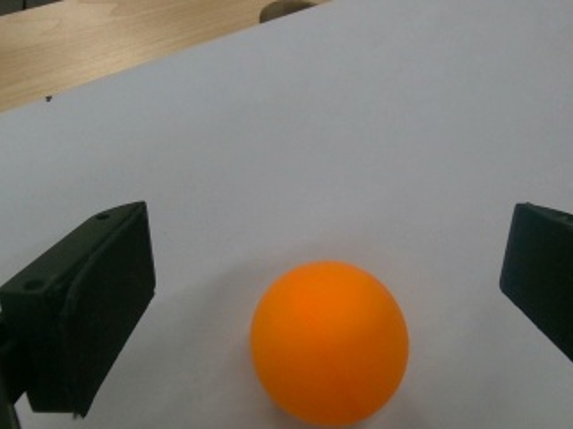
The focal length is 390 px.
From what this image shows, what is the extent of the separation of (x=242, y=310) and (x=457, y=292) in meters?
0.073

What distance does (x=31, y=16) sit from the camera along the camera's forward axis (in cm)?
22.1

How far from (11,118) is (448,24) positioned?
8.78 inches

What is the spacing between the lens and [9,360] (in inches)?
2.37

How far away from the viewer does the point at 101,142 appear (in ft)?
0.499

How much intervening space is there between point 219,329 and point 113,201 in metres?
0.061

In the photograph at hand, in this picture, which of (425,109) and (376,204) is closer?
(376,204)

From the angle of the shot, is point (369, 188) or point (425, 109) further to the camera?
point (425, 109)

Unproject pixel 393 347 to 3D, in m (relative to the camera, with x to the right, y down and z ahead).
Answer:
(0.025, 0.032, 0.092)

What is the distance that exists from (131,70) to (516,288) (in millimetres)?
171

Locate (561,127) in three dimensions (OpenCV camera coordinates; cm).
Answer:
(13.0, -4.1, 18.2)

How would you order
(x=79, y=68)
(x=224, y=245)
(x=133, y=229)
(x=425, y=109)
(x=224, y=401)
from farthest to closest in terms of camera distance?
(x=79, y=68), (x=425, y=109), (x=224, y=245), (x=224, y=401), (x=133, y=229)

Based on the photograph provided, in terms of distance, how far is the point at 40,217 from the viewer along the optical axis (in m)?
0.133

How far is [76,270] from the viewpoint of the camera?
0.067 metres

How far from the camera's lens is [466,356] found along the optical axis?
0.399 feet

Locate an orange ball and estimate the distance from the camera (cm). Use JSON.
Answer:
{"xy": [330, 342], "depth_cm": 8.7}

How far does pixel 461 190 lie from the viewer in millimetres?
156

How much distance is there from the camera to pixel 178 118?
162 millimetres
